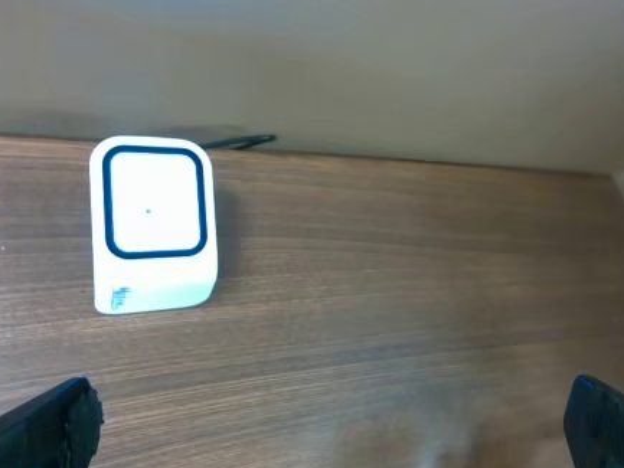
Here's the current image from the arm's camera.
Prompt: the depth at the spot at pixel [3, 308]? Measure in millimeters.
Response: That's 359 millimeters.

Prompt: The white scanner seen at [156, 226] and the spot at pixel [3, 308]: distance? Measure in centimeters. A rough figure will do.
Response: They're about 13 centimeters apart.

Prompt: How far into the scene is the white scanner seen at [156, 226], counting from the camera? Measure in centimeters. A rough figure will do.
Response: I'd estimate 36 centimeters.

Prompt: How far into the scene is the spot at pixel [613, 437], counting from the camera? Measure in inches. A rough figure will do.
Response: 3 inches from the camera.

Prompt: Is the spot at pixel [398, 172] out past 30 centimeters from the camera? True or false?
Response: true

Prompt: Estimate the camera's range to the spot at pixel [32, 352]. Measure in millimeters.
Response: Close to 354 millimeters.

